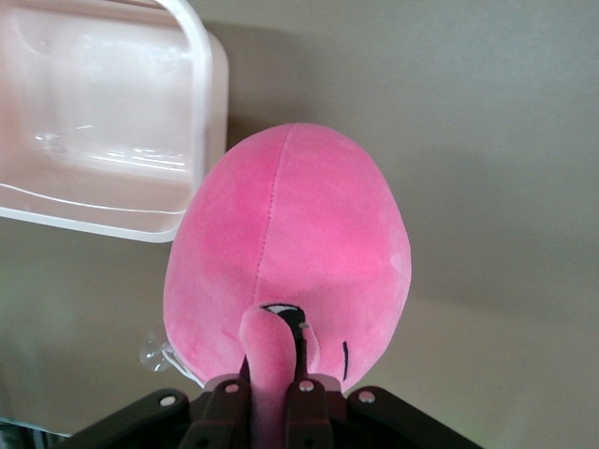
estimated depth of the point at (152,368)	65.3 cm
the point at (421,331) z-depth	54.2 cm
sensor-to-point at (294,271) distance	17.2 cm
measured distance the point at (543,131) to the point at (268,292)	40.8 cm
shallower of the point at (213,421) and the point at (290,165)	The point at (213,421)
